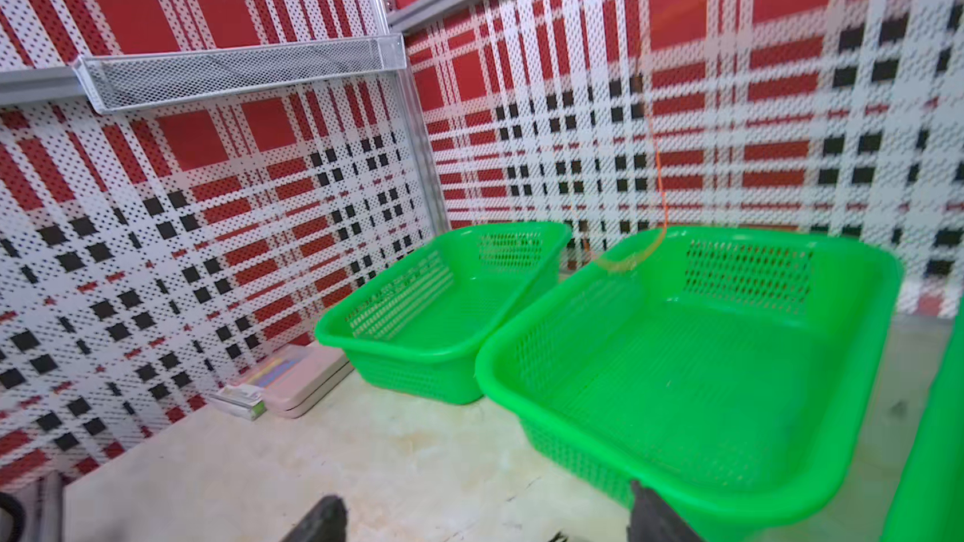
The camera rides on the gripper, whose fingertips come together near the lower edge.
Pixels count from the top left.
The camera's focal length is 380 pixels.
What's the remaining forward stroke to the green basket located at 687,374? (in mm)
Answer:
280mm.
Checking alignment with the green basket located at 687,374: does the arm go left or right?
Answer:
Going by the photo, right.
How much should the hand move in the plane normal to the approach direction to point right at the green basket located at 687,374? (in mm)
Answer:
It's 218mm to the right and 159mm down.
